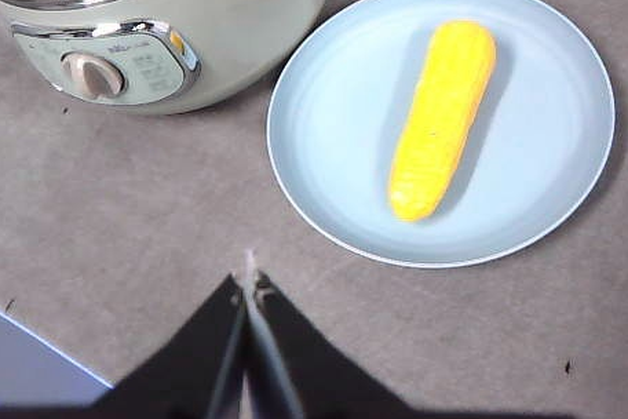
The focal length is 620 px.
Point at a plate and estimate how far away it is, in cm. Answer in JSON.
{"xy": [541, 135], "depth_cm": 36.7}
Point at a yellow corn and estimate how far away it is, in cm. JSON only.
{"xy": [462, 53], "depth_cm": 36.8}
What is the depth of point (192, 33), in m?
0.37
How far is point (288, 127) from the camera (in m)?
0.41
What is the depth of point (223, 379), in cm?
9.1
